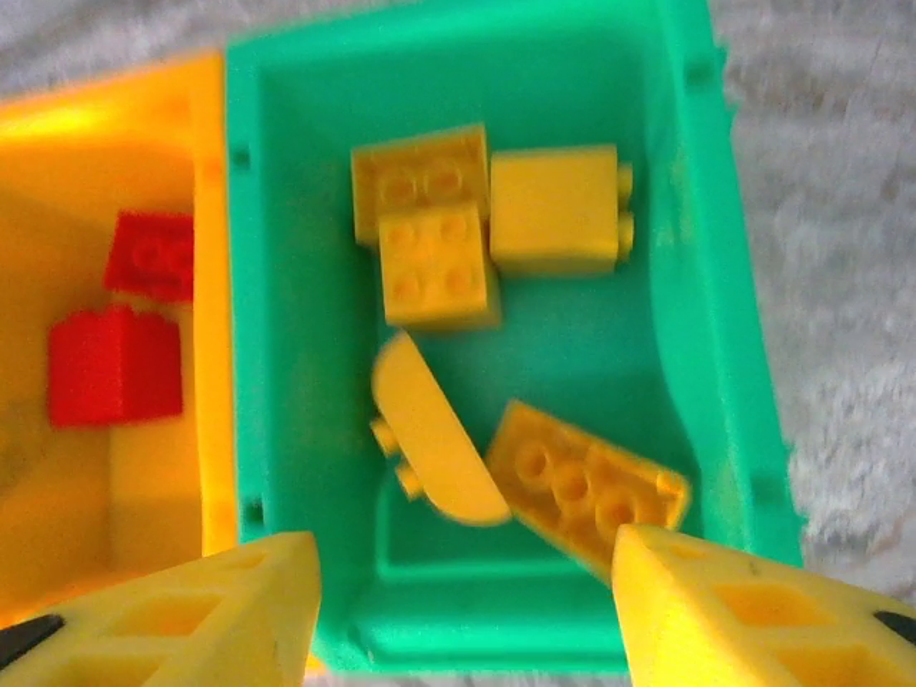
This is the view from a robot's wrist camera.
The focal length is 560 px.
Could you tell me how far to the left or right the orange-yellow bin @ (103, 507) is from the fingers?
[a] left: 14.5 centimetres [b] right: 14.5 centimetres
[a]

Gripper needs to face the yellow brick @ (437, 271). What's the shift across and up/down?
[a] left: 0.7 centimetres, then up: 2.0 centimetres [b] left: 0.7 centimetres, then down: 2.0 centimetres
[a]

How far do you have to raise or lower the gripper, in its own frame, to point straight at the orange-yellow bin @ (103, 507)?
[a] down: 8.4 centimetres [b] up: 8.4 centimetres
[a]

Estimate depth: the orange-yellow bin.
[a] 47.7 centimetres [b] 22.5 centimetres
[b]

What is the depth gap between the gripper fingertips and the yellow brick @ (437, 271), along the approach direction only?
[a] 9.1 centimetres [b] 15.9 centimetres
[a]

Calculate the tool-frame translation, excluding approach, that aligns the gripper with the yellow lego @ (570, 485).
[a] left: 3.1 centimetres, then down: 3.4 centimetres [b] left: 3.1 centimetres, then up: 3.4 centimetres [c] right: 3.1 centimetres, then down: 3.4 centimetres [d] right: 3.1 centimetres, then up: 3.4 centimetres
[c]

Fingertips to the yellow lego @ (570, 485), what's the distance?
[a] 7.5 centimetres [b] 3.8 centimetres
[a]

